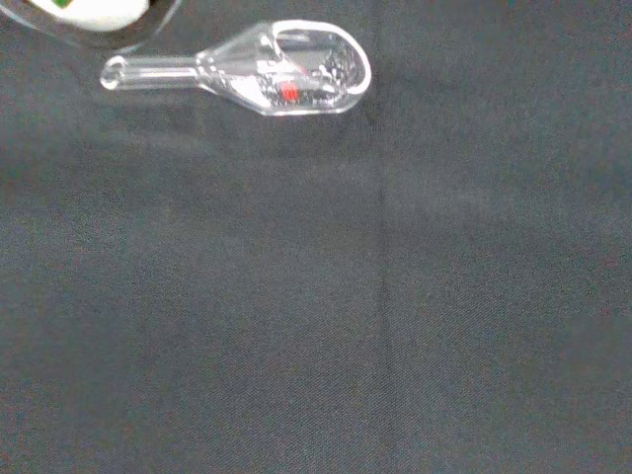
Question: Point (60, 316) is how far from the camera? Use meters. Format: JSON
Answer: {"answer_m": 0.205}

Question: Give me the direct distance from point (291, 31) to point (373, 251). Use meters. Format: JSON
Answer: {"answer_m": 0.098}

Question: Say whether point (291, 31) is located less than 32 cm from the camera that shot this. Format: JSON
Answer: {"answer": true}

